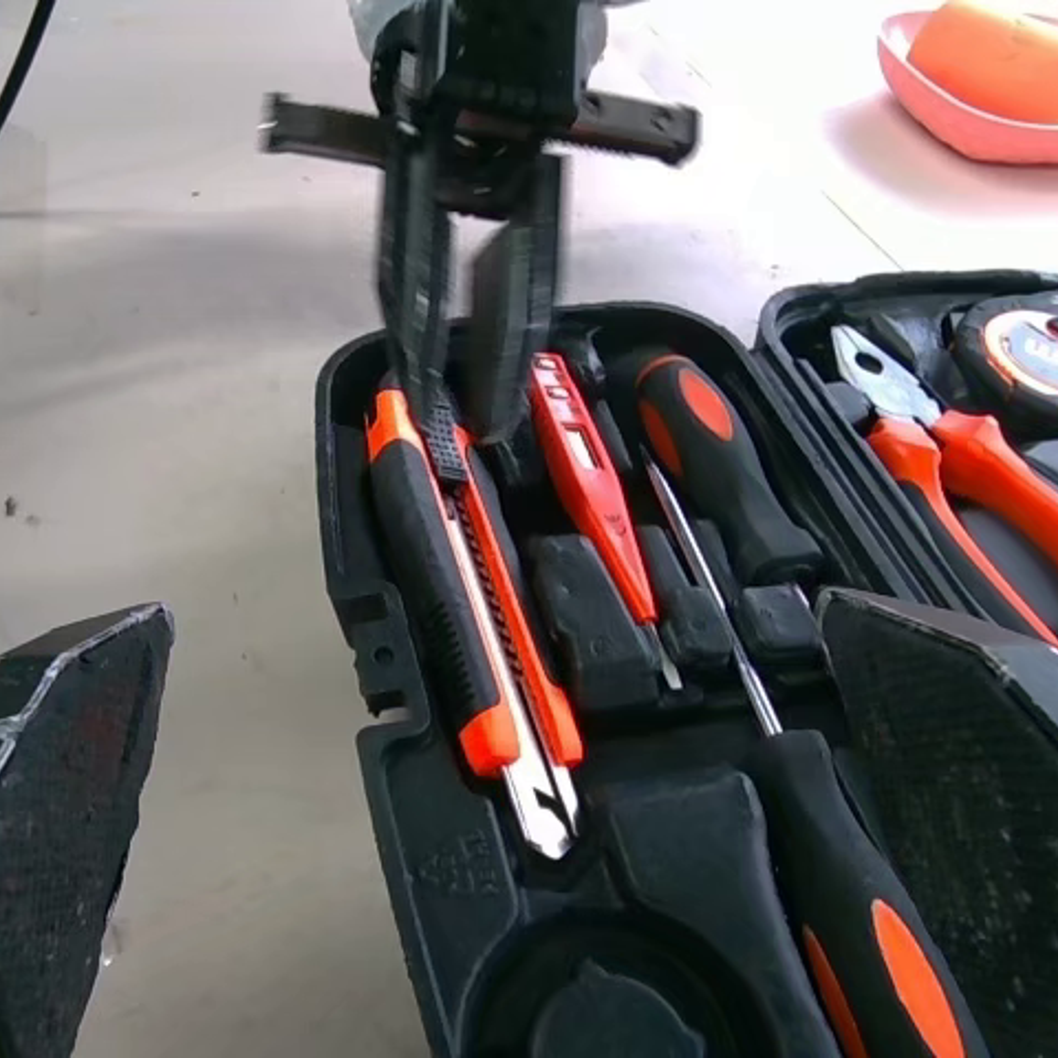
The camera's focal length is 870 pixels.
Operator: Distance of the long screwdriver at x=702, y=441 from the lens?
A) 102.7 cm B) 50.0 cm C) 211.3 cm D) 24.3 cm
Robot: D
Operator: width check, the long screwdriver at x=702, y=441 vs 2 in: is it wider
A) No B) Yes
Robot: A
